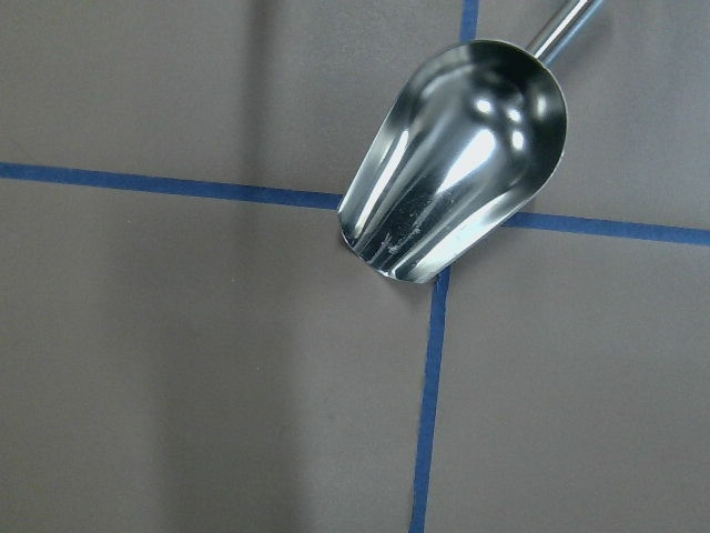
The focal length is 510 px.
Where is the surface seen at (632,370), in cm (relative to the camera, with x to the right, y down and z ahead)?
(17.9, 6.8, 33.3)

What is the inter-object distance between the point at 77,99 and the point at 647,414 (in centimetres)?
41.8

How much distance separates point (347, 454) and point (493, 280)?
0.147 metres

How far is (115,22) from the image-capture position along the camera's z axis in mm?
322

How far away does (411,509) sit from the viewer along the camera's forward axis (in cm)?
33.4

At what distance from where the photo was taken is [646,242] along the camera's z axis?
330 mm

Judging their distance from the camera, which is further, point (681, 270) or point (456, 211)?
point (681, 270)

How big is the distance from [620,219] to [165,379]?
309 millimetres

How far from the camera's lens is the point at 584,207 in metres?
0.329

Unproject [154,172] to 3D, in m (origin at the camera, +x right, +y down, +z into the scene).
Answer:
(-0.128, -0.058, 0.325)

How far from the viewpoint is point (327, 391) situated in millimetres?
331

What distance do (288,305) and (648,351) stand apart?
23.5 cm

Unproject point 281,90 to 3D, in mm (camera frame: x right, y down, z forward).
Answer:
(-48, -110, 324)

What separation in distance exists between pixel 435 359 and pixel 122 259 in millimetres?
210

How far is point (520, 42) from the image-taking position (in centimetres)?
32.6

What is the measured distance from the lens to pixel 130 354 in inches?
12.93

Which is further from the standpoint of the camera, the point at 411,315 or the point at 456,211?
the point at 411,315

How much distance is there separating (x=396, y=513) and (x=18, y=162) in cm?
33.0

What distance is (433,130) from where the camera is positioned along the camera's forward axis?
0.305 metres

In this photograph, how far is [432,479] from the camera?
333 millimetres
